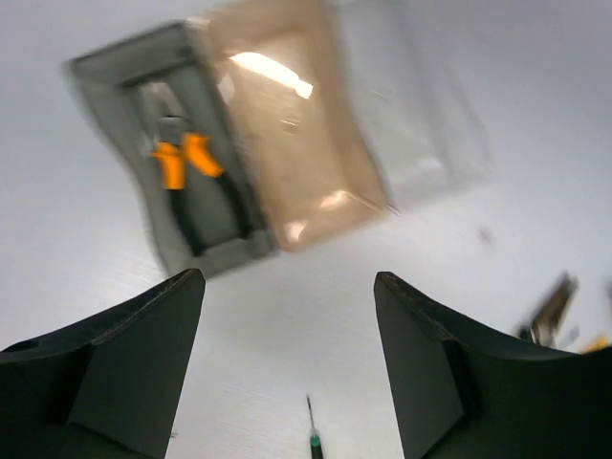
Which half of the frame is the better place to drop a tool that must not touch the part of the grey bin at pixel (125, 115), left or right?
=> right
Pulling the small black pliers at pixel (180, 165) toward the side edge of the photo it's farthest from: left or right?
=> right
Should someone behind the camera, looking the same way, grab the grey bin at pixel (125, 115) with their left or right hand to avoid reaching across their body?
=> left
